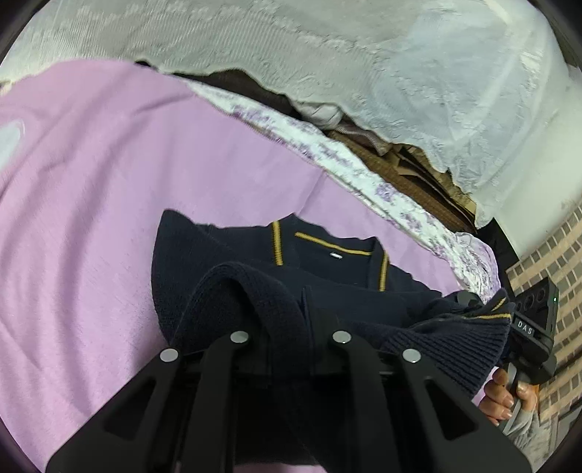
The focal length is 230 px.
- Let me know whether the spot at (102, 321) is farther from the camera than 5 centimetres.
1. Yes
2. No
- 1.
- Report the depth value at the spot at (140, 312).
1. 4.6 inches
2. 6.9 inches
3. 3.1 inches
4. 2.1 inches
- 1.
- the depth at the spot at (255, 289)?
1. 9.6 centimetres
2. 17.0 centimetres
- 1.
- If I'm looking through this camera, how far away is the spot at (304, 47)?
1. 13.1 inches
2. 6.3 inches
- 1.
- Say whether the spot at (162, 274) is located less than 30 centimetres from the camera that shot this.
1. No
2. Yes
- 2.
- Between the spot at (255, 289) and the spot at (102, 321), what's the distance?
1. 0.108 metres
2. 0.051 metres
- 1.
